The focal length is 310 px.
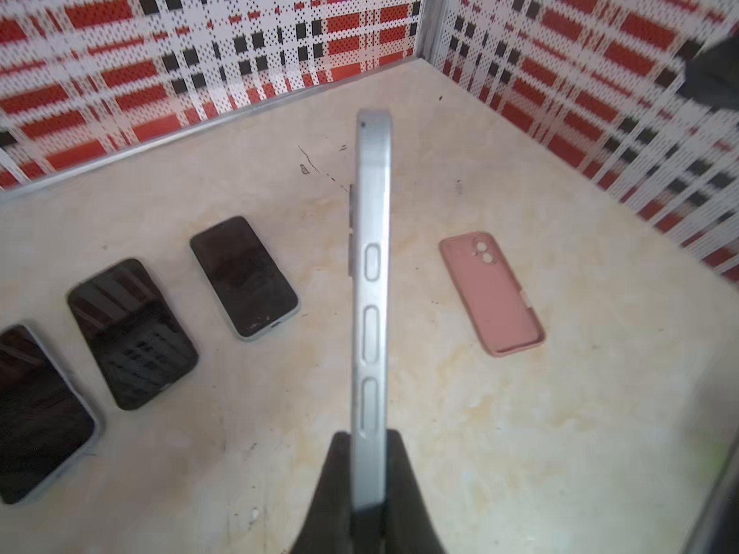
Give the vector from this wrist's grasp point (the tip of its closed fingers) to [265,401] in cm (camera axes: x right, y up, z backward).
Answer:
(-9.8, -6.2, -20.5)

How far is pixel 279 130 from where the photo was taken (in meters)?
0.497

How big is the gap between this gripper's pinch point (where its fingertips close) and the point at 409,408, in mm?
230

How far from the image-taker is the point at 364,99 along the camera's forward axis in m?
0.563

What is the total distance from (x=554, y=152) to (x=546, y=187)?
16.2 centimetres

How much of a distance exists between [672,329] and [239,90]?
0.716m

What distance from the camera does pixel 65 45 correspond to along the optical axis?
372 mm

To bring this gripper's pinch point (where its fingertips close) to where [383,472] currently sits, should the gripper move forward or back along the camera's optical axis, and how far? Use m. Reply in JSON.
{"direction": "back", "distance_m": 0.028}

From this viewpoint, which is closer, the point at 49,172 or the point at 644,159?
the point at 49,172

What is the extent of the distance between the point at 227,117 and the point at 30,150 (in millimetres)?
262

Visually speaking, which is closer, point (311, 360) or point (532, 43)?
point (311, 360)

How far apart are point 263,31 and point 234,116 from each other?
0.134 m

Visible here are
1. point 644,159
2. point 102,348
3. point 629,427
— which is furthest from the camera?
point 644,159

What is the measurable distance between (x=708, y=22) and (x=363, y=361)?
0.605 metres

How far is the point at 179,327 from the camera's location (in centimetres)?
31.9

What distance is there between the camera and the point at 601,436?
313mm

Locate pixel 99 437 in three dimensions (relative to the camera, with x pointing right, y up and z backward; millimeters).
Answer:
(-238, -133, -272)

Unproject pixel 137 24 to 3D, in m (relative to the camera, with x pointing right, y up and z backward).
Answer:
(-0.305, 0.309, -0.400)

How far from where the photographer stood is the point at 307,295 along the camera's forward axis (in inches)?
14.10

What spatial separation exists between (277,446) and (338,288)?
16.3cm

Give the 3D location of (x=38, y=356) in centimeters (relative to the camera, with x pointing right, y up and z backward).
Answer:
(-31.2, -7.0, -28.9)

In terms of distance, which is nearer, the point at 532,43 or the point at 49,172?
the point at 49,172

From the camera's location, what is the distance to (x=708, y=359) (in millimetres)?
367

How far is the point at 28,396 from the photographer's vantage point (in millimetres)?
273

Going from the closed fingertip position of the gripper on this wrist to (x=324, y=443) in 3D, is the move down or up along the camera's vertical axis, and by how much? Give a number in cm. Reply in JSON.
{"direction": "down", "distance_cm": 9.3}

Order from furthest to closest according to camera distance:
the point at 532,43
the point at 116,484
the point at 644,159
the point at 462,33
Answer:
the point at 462,33
the point at 532,43
the point at 644,159
the point at 116,484

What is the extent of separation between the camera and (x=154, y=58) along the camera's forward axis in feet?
1.435
